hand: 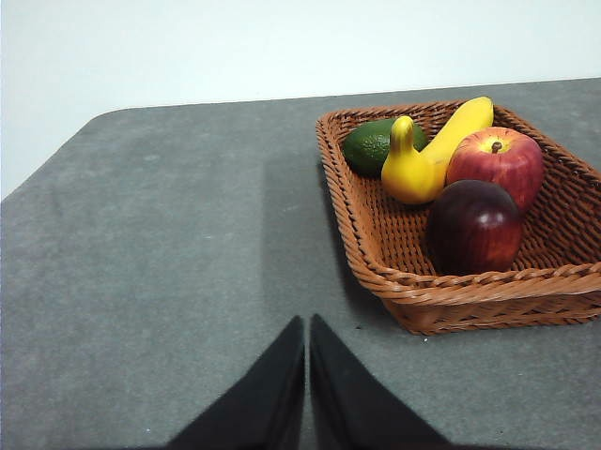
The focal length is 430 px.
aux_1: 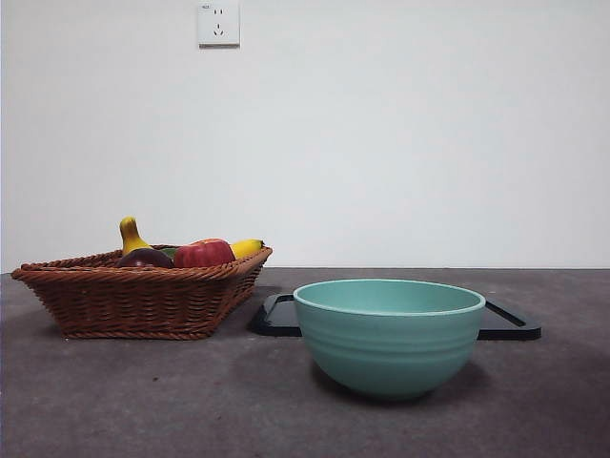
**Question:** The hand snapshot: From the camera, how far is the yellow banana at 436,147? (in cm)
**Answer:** 37.4 centimetres.

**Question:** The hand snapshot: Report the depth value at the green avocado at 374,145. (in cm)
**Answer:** 40.5 centimetres.

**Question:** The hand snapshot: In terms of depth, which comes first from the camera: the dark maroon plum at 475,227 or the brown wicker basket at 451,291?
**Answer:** The brown wicker basket.

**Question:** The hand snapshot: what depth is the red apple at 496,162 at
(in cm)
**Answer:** 31.2 centimetres.

